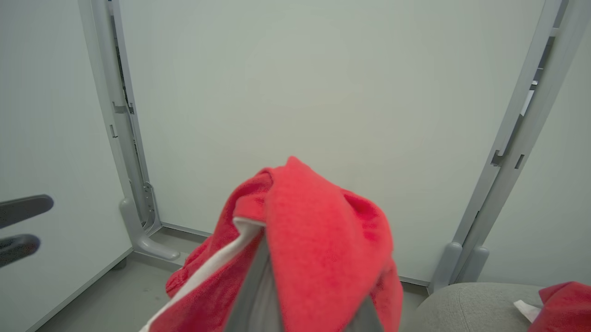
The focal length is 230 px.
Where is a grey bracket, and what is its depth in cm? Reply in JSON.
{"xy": [144, 245], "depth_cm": 69.7}
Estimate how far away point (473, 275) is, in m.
0.606
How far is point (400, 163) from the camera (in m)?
0.565
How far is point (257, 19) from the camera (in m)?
0.509
